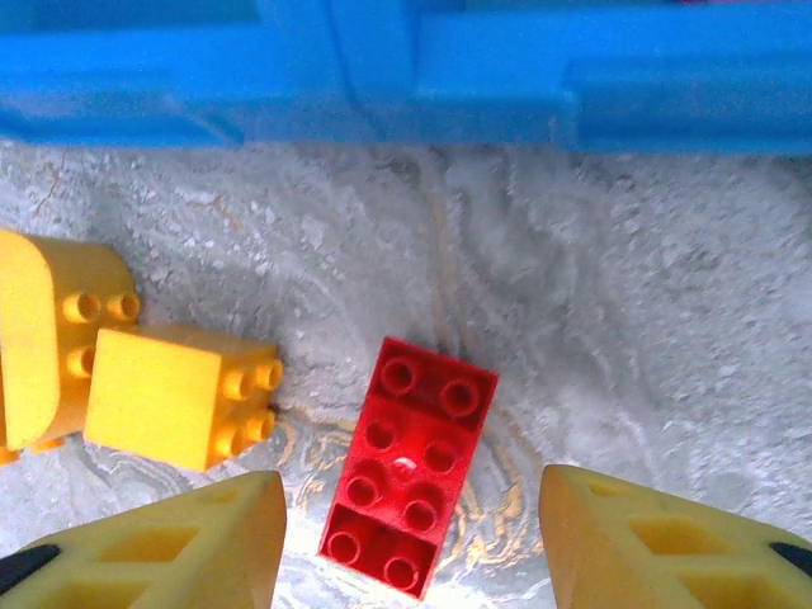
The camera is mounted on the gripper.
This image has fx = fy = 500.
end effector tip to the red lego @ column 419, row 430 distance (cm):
3
